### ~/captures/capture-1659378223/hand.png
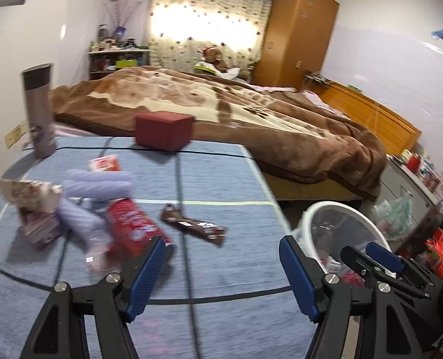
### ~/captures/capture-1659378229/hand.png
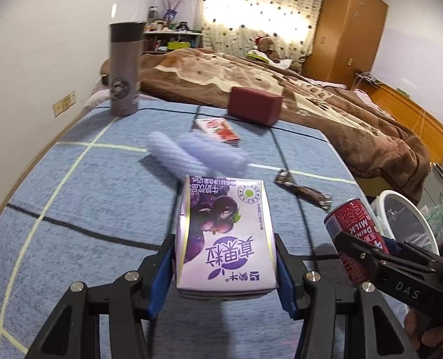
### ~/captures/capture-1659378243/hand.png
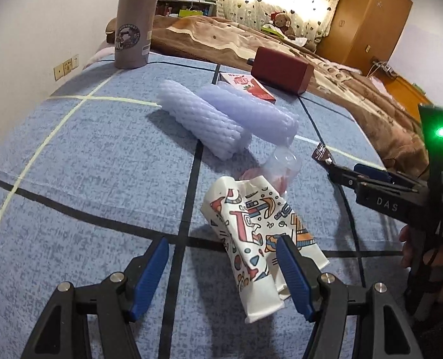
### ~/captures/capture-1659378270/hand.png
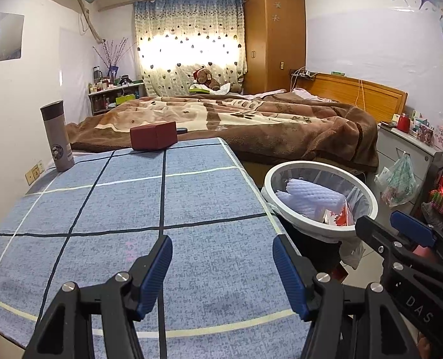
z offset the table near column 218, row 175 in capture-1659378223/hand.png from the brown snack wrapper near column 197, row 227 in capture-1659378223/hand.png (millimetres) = 116
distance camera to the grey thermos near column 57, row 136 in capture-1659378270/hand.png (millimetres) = 388
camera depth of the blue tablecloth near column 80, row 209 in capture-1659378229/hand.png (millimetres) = 181
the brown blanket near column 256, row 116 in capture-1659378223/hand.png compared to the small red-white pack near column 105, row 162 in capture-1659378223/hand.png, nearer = small red-white pack
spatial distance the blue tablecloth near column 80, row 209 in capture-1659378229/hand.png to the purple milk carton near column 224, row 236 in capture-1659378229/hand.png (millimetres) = 183
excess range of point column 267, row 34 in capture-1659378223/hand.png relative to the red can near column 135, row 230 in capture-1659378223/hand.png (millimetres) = 1818
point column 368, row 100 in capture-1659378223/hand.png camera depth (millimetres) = 1203
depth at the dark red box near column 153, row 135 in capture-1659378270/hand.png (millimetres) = 479
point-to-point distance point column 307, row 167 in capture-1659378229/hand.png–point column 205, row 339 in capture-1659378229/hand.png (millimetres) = 303
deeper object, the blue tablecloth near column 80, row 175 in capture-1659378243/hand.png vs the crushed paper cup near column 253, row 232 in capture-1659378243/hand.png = blue tablecloth
